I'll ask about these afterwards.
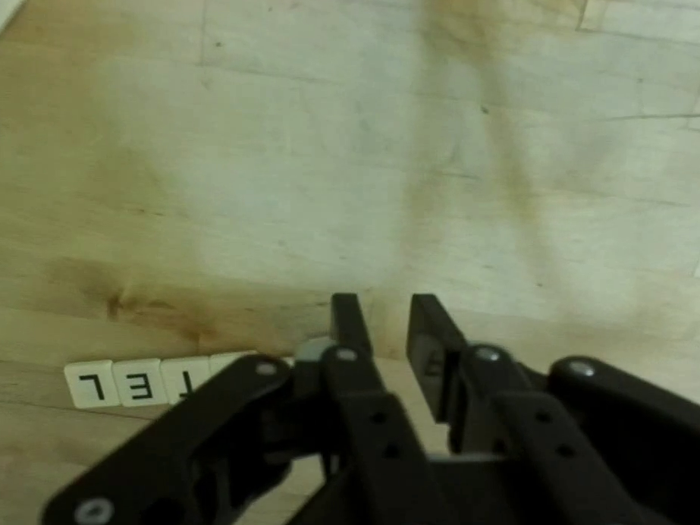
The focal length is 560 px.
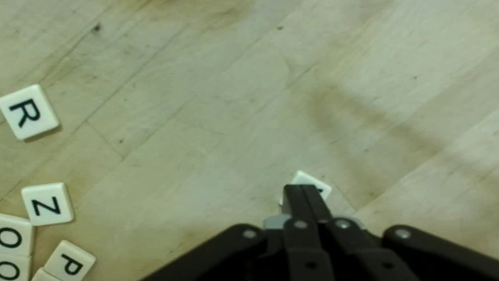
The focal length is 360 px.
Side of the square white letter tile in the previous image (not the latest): left.
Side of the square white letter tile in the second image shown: left.
